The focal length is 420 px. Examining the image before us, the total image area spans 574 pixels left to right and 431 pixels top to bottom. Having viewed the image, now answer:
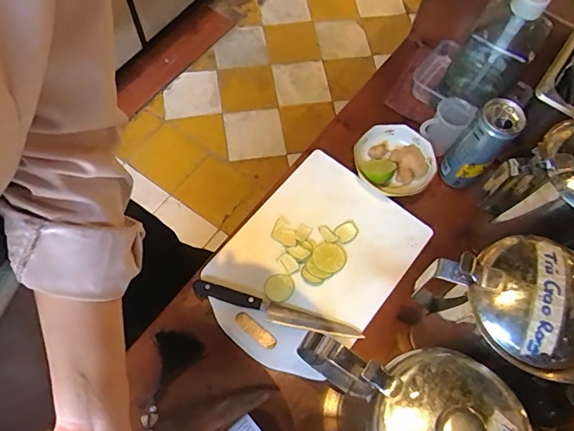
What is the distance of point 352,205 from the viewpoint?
2.083 ft

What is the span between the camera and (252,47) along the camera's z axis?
1.751 m

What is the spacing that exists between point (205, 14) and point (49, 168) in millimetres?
1779

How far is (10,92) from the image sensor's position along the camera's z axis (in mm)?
193

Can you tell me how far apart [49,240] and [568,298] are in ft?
1.374

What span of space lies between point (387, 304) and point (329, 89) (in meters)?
1.246

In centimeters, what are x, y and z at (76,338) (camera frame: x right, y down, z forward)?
(-16.3, 9.5, 32.9)

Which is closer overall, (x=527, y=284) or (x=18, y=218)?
(x=18, y=218)

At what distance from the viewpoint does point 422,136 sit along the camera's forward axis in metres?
0.658

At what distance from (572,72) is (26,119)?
2.118 feet

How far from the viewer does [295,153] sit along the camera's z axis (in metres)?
1.537

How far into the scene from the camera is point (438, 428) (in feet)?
1.133

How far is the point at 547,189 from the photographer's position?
1.453 ft

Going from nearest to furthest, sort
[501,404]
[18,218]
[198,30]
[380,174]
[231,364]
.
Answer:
[18,218]
[501,404]
[231,364]
[380,174]
[198,30]

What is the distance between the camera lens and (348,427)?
20.18 inches

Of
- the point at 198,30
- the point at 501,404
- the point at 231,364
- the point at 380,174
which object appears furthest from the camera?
the point at 198,30

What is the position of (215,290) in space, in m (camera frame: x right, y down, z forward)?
(-0.093, 0.098, 0.554)

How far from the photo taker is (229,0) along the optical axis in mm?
1889

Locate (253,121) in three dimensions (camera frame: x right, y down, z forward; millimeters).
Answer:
(-126, -355, 1602)

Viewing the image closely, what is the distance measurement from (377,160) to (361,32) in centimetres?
142.0

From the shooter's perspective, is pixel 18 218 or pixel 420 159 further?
pixel 420 159

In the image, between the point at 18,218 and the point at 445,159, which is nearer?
the point at 18,218

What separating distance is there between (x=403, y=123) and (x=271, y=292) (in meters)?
0.343
